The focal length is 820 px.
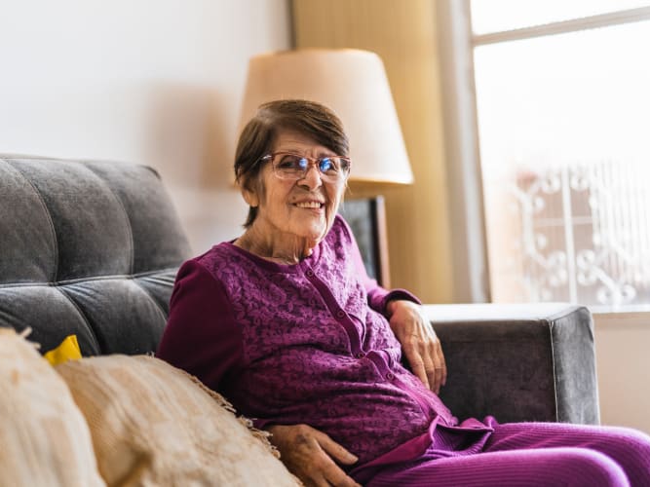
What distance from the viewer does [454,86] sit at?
296 cm

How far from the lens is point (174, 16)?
2.50 m

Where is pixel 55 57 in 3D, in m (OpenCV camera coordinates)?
(-0.67, -0.46, 2.03)

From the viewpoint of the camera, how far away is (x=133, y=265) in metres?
1.70

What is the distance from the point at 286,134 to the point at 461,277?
1.58m

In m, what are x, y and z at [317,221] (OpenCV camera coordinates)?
(-0.01, -0.04, 1.54)

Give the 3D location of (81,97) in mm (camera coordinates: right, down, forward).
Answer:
(-624, -373, 2104)

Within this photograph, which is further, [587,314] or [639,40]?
[639,40]

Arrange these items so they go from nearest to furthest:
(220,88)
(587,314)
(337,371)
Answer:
(337,371) → (587,314) → (220,88)

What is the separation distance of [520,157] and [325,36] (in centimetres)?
87

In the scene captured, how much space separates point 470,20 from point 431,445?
1987 millimetres

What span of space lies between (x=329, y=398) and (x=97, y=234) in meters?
0.57

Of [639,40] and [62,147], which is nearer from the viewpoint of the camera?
[62,147]

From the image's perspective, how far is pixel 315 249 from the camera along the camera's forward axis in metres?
1.63

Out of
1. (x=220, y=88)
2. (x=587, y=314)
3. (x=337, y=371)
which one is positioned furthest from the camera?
(x=220, y=88)

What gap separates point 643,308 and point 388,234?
0.91m

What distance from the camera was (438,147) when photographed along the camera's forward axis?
2989 mm

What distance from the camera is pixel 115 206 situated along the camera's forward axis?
5.48ft

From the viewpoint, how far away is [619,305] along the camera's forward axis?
9.12 feet

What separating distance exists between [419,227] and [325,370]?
167 centimetres

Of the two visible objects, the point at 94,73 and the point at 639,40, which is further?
the point at 639,40

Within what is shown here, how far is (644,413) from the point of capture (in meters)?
2.68

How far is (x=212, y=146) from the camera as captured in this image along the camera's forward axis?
2647 millimetres
